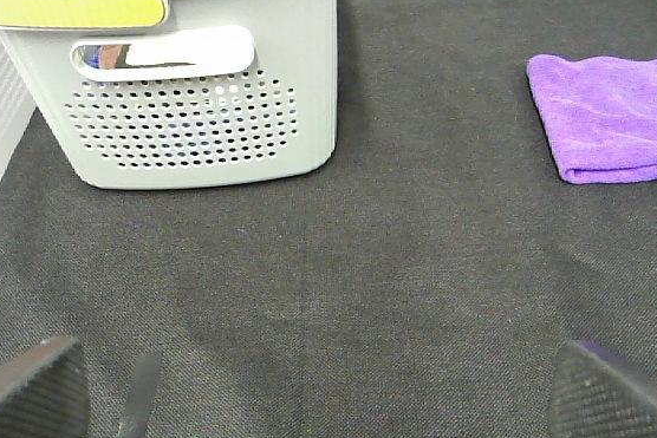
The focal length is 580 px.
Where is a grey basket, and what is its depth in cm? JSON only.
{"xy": [201, 122], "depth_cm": 43.6}
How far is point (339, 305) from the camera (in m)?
0.41
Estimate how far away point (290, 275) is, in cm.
43.2
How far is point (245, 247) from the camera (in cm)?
45.2
